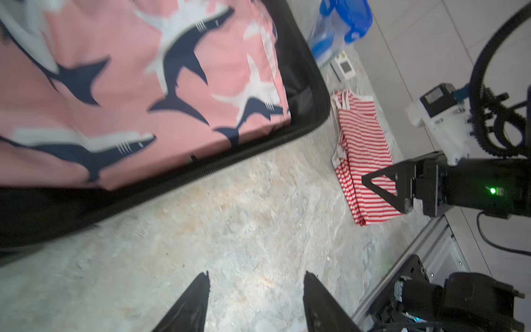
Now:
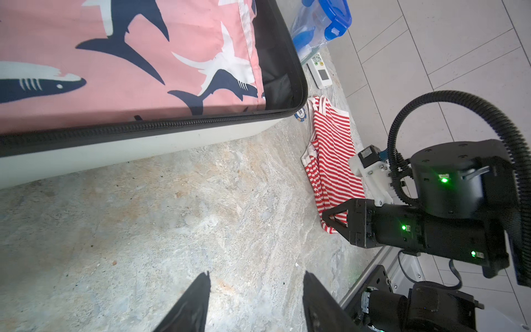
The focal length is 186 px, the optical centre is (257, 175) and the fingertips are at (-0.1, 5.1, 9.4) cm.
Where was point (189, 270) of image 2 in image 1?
[238, 268]
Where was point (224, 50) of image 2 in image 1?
[251, 79]
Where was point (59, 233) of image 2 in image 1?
[145, 246]
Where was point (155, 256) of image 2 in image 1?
[211, 258]
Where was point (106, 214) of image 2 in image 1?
[173, 229]
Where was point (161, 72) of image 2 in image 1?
[205, 114]
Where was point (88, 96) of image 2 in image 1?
[158, 147]
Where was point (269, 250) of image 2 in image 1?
[302, 247]
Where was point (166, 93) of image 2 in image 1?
[210, 131]
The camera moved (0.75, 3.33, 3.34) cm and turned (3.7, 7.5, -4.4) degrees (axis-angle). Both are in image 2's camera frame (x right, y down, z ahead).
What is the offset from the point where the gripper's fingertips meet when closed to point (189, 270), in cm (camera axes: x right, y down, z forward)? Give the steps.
Match in image 1: (238, 268)
Lens distortion: small
Without the rotation = (238, 268) rotated by (-3.7, -7.5, 4.4) degrees = (204, 283)
Shift in x = 204 - 189 = 15 px
Pixels from centre = 204 - 257 = -53 px
Depth = (focal length · move right - pixels from centre · move ahead) / shift = (186 · 0.75 - (-53) · 3.34) / 15 = (139.5 - (-177.02)) / 15 = 316.52 / 15 = 21.1 cm
Right of the camera ≈ -7.6 cm
Down from the camera ≈ 10.0 cm
From the fingertips = (right, down, depth) - fingertips = (-7.6, 10.0, 21.1) - (-0.1, 5.1, 9.4) = (-7.5, 4.9, 11.7) cm
Is that point where the fingertips would close? no
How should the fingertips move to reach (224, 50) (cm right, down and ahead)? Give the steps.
Match in image 1: (251, 79)
Lens distortion: small
Without the rotation = (251, 79) rotated by (-3.7, -7.5, 4.4) degrees = (234, 92)
Shift in y = 92 - 50 = 42 px
Pixels from centre = 92 - 175 = -83 px
Depth = (focal length · move down - pixels from centre · move ahead) / shift = (186 · 3.33 - (-83) · 3.34) / 42 = (619.38 - (-277.22)) / 42 = 896.6 / 42 = 21.3 cm
Right of the camera ≈ -3.7 cm
Down from the camera ≈ -13.4 cm
From the fingertips = (right, down, depth) - fingertips = (-3.7, -13.4, 21.3) - (-0.1, 5.1, 9.4) = (-3.6, -18.5, 11.9) cm
Is that point where the fingertips would close? no
